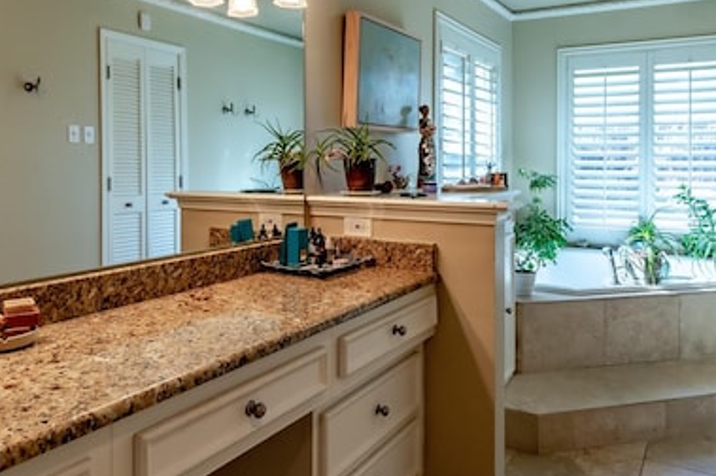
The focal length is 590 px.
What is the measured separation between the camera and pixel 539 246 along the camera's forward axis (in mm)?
3792

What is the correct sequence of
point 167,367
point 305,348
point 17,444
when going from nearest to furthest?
point 17,444 < point 167,367 < point 305,348

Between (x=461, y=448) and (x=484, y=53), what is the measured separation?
318 centimetres

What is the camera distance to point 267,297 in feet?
5.69

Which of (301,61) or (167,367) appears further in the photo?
(301,61)

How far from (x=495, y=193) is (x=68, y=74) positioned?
8.16 feet

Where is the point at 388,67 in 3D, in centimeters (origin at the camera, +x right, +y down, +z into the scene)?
(16, -88, 298)

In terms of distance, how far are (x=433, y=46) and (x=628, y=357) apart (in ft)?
6.90

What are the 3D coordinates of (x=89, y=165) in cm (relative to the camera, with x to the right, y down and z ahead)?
(-69, -19, 150)

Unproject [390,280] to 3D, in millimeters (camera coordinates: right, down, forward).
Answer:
(104, 133, 1954)

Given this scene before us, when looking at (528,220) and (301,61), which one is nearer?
(301,61)

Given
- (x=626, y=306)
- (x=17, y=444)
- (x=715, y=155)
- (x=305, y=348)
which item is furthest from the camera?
(x=715, y=155)

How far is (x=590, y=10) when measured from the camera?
15.5ft

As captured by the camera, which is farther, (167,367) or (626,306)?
(626,306)

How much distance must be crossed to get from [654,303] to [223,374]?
2745mm

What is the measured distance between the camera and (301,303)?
5.47 feet

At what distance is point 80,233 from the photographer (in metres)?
1.51

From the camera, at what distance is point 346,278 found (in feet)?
6.49

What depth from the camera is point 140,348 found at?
4.10 feet

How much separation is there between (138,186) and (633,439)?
2.37m

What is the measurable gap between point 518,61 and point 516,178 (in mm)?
1024

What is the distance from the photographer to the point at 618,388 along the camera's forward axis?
2.91 m

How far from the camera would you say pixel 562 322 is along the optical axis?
3136 millimetres
